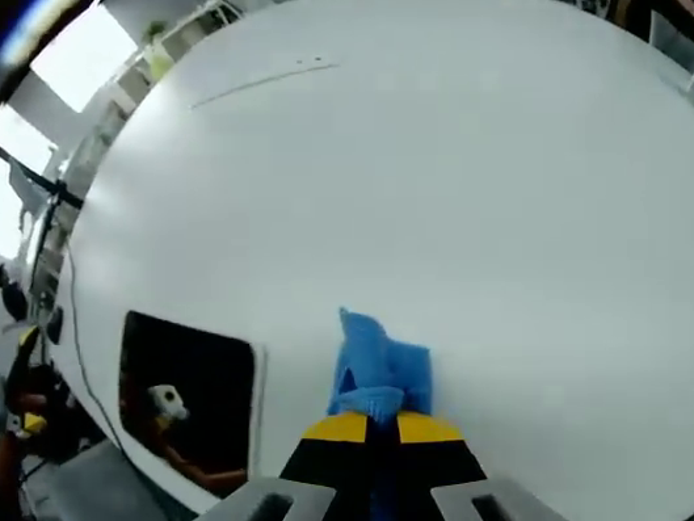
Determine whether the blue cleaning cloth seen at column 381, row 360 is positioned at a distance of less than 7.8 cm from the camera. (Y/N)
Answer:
N
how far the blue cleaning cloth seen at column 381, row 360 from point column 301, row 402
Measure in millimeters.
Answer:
105 mm
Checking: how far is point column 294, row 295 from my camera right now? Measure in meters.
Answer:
0.210 m
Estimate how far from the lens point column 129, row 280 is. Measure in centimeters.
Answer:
28.5 cm
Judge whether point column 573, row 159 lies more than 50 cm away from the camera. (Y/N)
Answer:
N
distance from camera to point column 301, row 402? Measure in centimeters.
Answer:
18.1 cm
